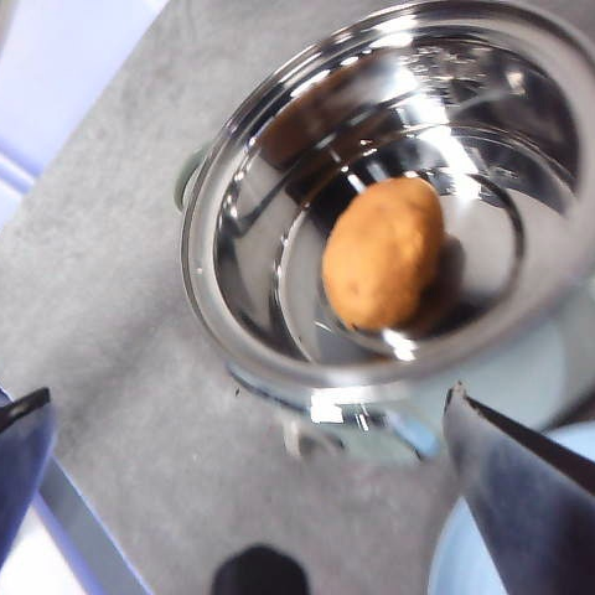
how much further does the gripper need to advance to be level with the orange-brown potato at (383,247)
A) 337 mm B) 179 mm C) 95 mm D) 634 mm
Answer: B)
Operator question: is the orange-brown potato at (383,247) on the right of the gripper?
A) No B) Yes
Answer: B)
